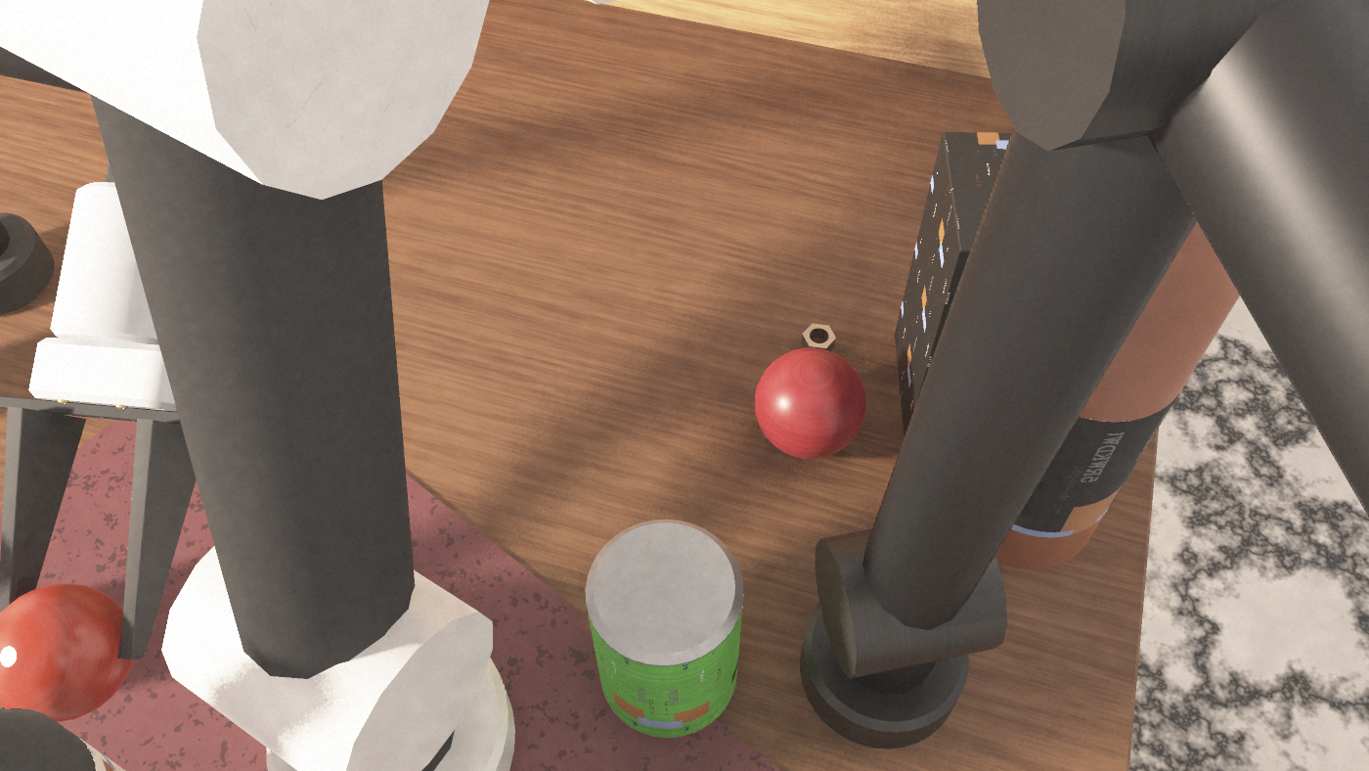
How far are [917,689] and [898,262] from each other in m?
0.322

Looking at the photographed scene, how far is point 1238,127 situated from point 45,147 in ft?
2.910

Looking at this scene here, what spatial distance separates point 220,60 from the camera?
22.5cm

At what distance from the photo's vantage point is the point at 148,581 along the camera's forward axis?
0.519 m

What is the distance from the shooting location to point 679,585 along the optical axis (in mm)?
520

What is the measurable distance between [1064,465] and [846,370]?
0.145 meters

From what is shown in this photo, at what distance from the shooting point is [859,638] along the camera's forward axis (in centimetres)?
49.5

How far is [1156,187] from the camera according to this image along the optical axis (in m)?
0.252

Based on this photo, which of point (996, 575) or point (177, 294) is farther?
point (996, 575)

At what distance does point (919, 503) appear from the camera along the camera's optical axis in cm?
41.1

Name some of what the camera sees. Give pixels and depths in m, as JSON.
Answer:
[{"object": "nut", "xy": [818, 333], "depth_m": 0.741}, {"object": "ball", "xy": [810, 403], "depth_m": 0.641}]

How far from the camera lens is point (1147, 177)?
24.9 centimetres

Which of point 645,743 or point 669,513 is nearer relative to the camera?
point 645,743

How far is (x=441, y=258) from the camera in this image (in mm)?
787

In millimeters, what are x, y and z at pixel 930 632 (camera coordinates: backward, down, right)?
(-499, 110, 110)

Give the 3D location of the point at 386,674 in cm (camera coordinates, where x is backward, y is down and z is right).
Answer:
(-42.5, 11.0, -11.3)

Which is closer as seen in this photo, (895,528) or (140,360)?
(895,528)

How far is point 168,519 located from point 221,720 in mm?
135
